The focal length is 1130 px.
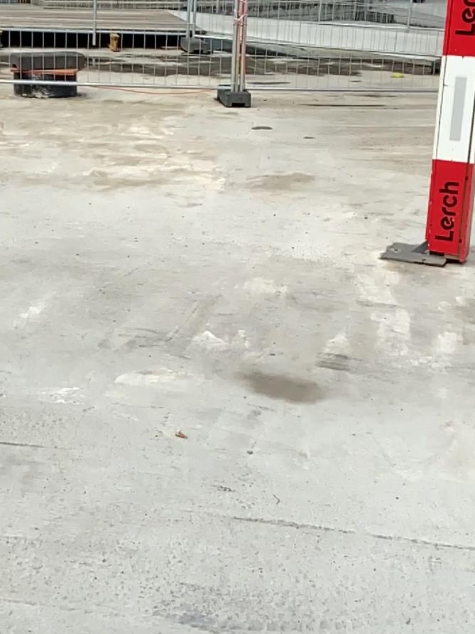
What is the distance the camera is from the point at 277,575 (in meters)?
2.77

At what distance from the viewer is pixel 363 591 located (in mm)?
2728

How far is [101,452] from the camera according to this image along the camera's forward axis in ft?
11.0

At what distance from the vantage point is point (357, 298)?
4.94 metres

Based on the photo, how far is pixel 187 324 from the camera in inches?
175

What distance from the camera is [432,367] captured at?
13.8 ft

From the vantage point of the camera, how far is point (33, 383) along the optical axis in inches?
149

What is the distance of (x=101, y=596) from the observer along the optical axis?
2.63m

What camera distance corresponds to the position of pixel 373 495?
3201mm
